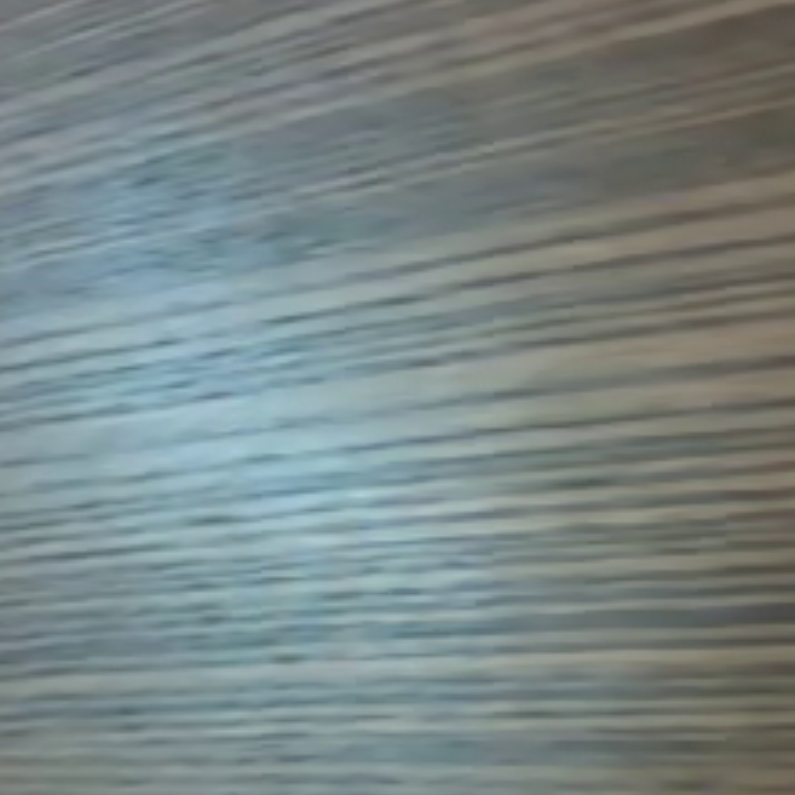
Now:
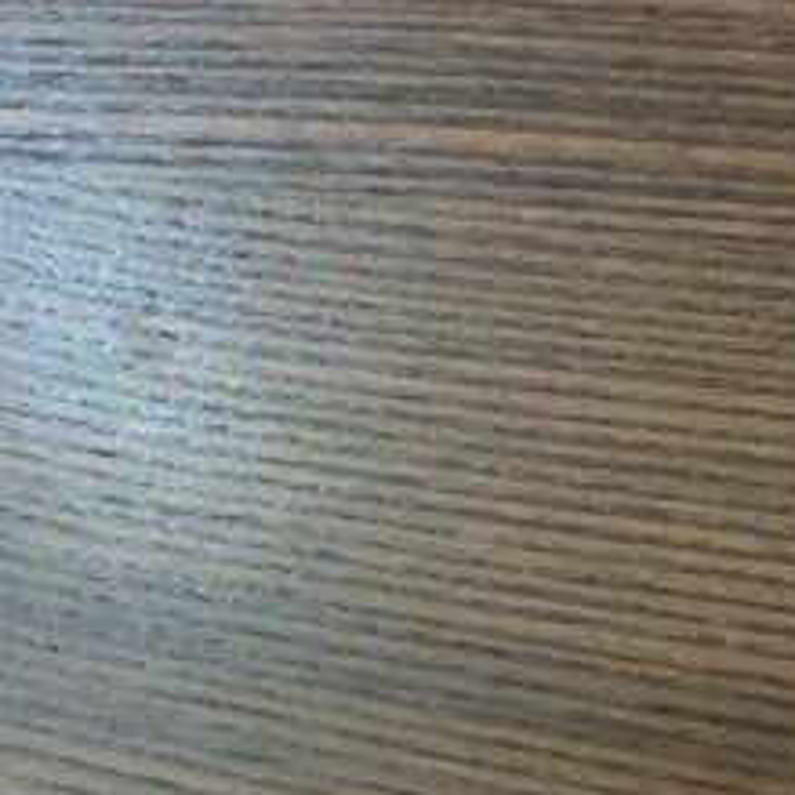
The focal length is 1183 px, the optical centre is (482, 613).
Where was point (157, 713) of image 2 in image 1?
out of view
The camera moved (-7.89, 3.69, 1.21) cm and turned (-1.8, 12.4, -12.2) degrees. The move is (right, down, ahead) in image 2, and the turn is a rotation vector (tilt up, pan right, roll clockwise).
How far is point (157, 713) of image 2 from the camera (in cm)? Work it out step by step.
Same point in image 1: out of view, so can't triangulate
Depth by eye ≈ 12.9 cm
